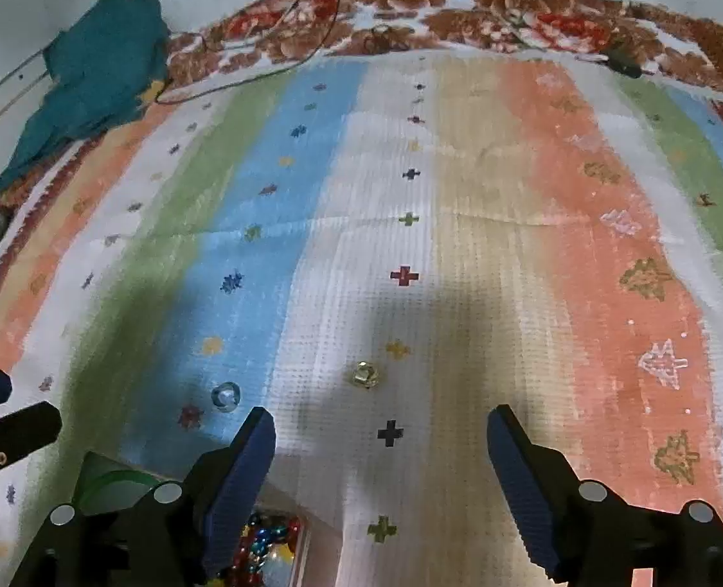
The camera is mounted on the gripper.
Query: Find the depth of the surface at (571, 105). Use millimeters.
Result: 414
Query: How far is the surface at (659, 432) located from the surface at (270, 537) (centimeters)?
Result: 24.5
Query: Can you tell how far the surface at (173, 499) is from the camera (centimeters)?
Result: 7.0
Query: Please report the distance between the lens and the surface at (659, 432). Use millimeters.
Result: 186
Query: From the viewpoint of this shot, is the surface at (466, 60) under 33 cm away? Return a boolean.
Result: False
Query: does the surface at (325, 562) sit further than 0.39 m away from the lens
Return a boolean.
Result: False
